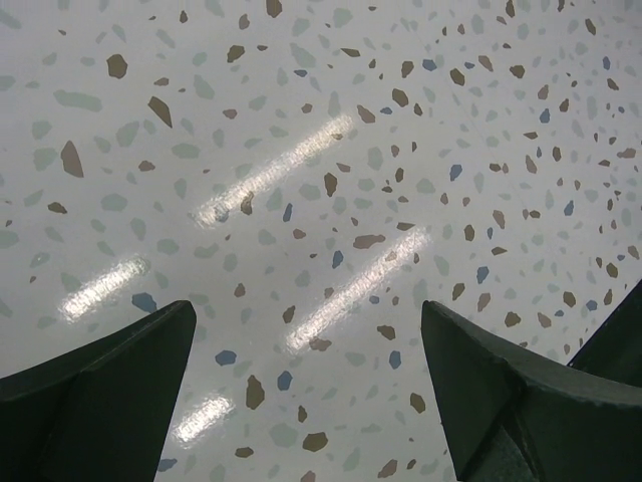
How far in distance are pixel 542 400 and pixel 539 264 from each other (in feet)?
1.252

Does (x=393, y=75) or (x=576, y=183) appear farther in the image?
(x=576, y=183)

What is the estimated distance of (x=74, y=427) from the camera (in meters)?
0.077

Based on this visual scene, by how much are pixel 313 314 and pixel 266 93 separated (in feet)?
0.625

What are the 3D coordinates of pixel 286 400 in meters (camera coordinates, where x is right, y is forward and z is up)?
(-0.033, 0.317, -0.127)

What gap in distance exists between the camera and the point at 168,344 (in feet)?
0.403

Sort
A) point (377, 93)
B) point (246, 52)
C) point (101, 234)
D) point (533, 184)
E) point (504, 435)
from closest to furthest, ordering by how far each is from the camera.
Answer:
point (504, 435) → point (101, 234) → point (246, 52) → point (377, 93) → point (533, 184)

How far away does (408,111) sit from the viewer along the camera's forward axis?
36.9 centimetres

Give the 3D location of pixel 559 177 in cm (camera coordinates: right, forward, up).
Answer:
(25.0, 41.8, 7.2)

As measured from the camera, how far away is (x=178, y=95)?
308 millimetres

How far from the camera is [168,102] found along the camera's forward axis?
0.306m

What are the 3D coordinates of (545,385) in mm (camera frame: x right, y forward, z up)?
(41, 73, -26)

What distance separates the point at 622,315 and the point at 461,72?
0.319 meters

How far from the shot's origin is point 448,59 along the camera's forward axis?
38.7cm

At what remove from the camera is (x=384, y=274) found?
35.0cm

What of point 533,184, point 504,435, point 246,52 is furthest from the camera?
point 533,184

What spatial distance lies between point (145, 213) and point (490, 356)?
0.274 m

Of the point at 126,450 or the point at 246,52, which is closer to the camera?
the point at 126,450

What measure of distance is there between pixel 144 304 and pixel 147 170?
0.102m

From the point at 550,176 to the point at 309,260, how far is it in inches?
11.06

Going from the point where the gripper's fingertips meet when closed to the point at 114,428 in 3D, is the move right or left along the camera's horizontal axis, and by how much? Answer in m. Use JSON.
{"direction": "left", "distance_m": 0.042}

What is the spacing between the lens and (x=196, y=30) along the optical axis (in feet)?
1.036

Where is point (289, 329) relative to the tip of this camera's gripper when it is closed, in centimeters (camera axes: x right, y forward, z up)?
(-2.3, 17.4, -4.6)

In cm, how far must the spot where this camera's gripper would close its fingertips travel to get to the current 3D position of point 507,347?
7.4

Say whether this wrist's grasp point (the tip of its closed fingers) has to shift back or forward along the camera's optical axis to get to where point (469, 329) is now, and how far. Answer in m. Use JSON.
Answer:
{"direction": "back", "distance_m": 0.038}

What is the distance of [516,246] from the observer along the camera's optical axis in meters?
0.395

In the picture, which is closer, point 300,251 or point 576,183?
point 300,251
